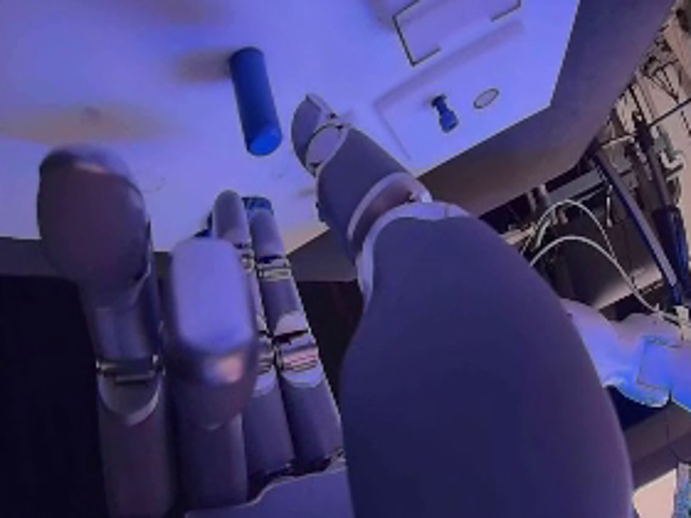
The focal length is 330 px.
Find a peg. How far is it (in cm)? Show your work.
Pixel: (252, 99)
Edge pixels: (242, 50), (267, 153)
Size in pixels = sqrt((267 - 242)^2 + (153 - 50)^2) = 106 px
Physical size ≈ 4.3 cm
Depth = focal length * physical size / size in pixels = 330 * 4.3 / 106 = 13.4 cm
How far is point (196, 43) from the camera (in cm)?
12.2
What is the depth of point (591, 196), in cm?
126.5
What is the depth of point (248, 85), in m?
0.128
